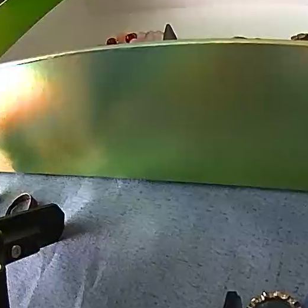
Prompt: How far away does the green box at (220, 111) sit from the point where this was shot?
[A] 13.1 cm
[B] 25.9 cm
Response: [A] 13.1 cm

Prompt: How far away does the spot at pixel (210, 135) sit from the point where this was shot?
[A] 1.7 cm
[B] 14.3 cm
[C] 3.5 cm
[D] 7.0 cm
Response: [B] 14.3 cm

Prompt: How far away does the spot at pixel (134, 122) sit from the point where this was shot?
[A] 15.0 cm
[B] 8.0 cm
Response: [A] 15.0 cm

